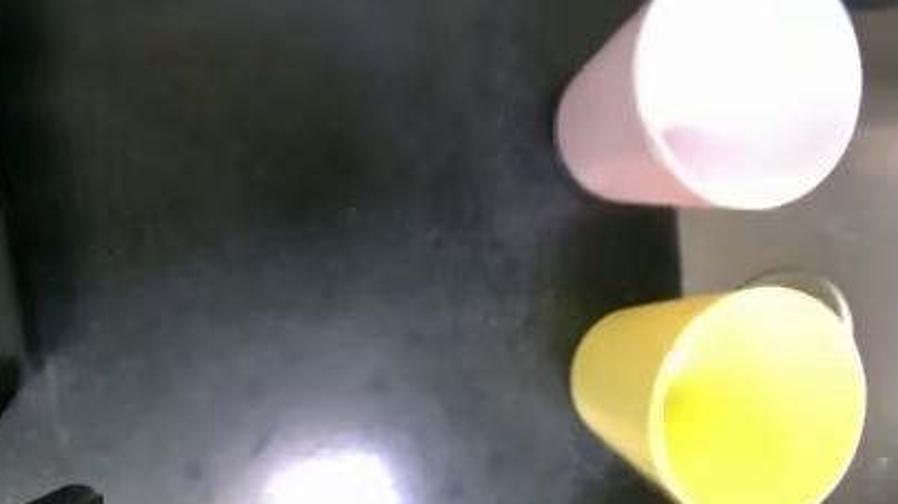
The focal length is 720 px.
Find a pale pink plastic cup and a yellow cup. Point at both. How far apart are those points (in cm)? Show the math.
Pale pink plastic cup: at (753, 40), depth ~ 23.7 cm
Yellow cup: at (715, 376), depth ~ 27.0 cm
Offset across the image ~ 11.4 cm
Depth offset = 27.0 - 23.7 = 3.3 cm
Distance = sqrt(offset across the image**2 + depth offset**2) = sqrt(11.4**2 + 3.3**2) = 11.9 cm
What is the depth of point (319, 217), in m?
0.272
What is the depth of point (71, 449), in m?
0.254
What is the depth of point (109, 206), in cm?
25.3
